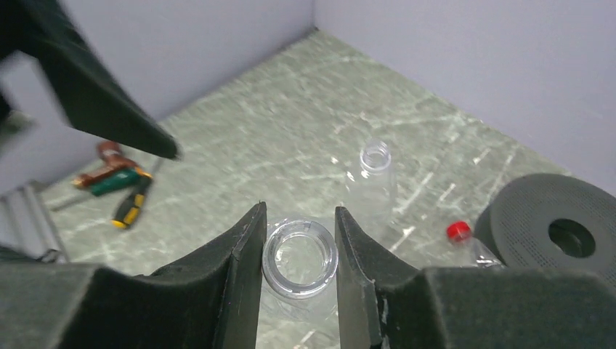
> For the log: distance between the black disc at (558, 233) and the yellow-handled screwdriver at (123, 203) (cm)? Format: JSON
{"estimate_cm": 65.4}
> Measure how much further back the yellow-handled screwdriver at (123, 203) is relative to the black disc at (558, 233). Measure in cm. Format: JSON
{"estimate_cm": 8.6}
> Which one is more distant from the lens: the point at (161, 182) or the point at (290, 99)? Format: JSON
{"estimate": "point at (290, 99)"}
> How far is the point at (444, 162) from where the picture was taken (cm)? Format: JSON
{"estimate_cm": 55.9}
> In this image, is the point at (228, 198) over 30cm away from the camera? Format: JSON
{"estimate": true}
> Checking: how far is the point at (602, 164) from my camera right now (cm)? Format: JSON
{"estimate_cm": 49.5}
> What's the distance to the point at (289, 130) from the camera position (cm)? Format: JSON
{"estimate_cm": 61.9}
